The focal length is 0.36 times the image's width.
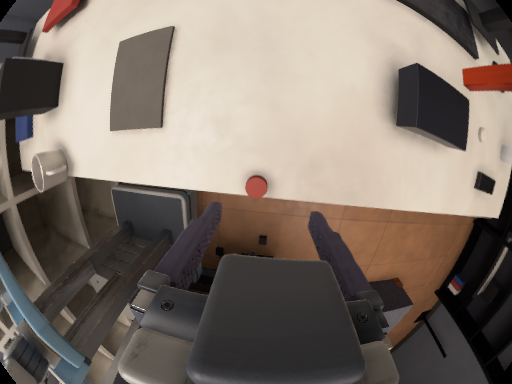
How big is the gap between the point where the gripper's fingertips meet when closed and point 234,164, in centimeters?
14.1

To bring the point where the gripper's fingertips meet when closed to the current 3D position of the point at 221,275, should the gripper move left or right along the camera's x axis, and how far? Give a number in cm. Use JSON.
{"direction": "left", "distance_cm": 1.7}

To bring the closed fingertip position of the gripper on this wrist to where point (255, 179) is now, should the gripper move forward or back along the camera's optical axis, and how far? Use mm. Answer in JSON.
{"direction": "forward", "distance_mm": 107}

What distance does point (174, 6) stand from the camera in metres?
0.190

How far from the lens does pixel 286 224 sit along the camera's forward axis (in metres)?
1.140

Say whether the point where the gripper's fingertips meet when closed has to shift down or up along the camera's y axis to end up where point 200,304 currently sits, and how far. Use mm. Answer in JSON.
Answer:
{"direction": "down", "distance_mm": 16}

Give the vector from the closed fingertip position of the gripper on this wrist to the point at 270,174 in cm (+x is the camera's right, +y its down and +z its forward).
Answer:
(1.4, -4.9, 11.9)

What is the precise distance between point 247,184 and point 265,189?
2.8 cm

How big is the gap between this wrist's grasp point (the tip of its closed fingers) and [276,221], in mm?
990

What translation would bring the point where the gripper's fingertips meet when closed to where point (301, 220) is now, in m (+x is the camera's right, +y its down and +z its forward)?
(0.276, 0.157, 0.957)

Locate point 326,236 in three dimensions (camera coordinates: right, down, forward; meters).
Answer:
(0.050, 0.031, 0.121)

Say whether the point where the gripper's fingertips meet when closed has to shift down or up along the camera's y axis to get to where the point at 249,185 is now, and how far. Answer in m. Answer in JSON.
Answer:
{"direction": "up", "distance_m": 0.031}

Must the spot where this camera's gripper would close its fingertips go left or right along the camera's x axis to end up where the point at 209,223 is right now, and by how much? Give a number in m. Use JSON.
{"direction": "left", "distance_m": 0.042}

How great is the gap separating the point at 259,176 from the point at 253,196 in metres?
0.032

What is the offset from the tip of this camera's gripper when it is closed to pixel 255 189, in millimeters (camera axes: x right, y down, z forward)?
(-10, -25, 112)

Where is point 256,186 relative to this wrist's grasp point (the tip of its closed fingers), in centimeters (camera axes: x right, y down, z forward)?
(-0.8, -3.0, 11.0)

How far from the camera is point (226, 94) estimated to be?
0.819 ft

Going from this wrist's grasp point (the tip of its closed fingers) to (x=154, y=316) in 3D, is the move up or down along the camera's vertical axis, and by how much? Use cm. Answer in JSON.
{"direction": "down", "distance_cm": 1.8}

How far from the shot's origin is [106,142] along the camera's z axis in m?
0.283
